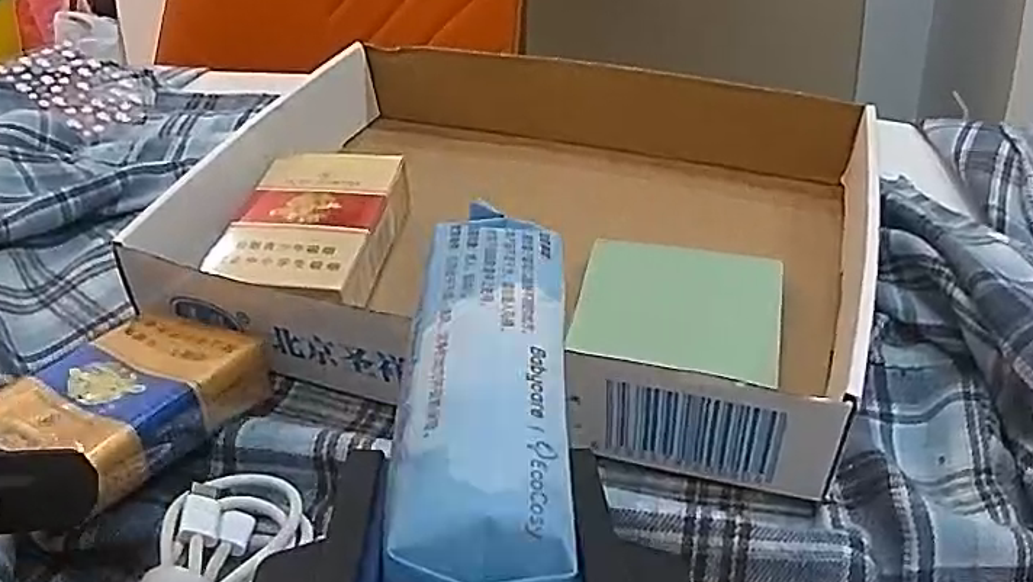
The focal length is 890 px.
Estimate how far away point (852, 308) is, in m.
0.246
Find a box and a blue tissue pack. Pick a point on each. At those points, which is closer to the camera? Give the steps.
Box: pixel (585, 153), depth ≈ 39.2 cm
Blue tissue pack: pixel (480, 552), depth ≈ 9.0 cm
Depths: 9.0 < 39.2
Answer: blue tissue pack
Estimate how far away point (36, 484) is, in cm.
17.7
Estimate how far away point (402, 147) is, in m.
0.406
